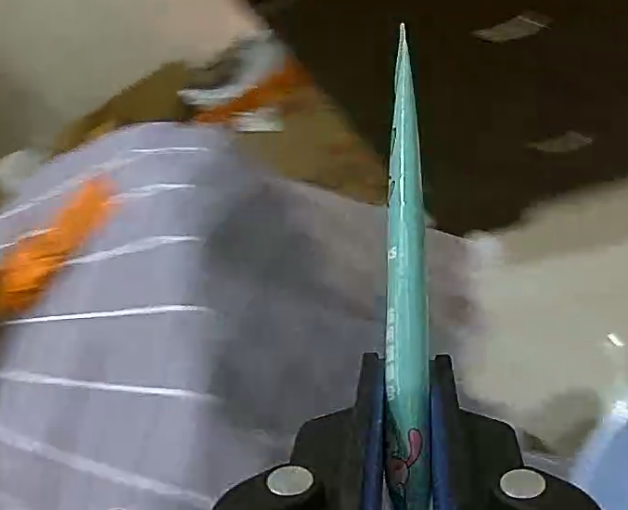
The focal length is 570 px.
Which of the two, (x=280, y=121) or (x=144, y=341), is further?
(x=280, y=121)

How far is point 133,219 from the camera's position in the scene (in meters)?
0.31

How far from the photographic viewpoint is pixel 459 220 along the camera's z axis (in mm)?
1024

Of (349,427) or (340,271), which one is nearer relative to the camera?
(349,427)

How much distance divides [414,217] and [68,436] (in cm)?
20.9

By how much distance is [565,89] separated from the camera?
27.93 inches

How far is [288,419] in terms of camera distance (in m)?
0.24

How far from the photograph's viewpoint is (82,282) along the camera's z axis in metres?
0.31

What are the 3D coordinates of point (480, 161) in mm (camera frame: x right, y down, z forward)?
(261, -148, 873)

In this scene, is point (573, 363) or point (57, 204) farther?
point (573, 363)

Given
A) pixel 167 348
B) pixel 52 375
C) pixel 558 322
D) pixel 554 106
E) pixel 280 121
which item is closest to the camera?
pixel 167 348

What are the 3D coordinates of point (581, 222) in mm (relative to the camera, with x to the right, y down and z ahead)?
(453, -55, 901)

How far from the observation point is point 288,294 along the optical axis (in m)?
0.29

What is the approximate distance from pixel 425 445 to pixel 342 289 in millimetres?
300

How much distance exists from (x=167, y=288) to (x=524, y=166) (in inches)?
29.47

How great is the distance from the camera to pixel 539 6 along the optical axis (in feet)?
1.97

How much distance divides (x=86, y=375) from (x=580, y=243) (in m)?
0.84

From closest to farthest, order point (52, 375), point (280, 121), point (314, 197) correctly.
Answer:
point (52, 375), point (314, 197), point (280, 121)

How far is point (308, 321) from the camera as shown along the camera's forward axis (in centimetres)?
28.5

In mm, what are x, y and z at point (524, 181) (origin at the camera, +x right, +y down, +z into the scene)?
(346, -122, 897)

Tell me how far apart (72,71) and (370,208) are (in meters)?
1.26

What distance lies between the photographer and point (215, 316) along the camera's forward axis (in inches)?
9.45

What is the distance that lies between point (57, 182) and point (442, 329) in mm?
352
